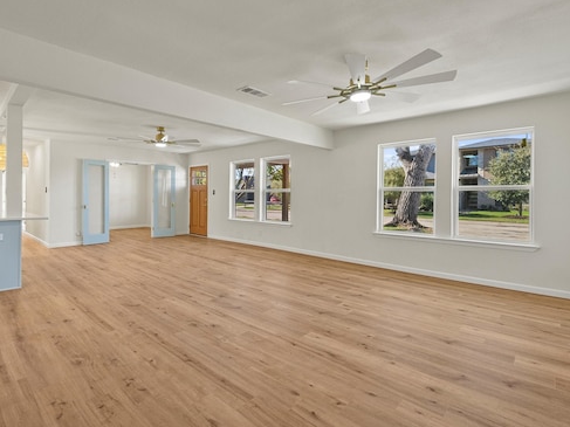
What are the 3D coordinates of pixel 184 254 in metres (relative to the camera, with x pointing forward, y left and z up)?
(6.70, 2.22, -0.88)

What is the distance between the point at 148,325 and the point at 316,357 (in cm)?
166

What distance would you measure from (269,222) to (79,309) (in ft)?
15.9

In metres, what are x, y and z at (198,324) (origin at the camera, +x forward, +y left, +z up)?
(3.14, 0.88, -1.11)

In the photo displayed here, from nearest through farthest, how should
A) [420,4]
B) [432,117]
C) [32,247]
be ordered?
[420,4] → [432,117] → [32,247]

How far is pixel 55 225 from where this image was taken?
7082 millimetres

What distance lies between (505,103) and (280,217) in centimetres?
488

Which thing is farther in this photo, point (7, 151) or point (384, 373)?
point (7, 151)

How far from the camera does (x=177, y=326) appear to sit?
3.05 metres

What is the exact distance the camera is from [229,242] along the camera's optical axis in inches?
334

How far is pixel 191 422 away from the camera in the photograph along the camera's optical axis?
1795 millimetres

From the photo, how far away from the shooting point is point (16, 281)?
4.00 meters

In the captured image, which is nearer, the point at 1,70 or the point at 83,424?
the point at 83,424

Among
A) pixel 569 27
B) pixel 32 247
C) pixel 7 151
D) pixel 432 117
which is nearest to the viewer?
pixel 569 27

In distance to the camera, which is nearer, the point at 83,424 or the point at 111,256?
the point at 83,424

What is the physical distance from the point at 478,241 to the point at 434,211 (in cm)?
73

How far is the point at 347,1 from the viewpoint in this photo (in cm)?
217

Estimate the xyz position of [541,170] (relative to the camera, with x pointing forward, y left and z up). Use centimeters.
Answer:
(455, -336, 59)

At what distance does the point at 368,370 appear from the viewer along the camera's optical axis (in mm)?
2484

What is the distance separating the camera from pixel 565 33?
2.77m

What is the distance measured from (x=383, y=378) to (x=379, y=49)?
2.72m

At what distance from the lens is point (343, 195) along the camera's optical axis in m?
6.40

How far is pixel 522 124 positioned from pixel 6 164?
704 centimetres
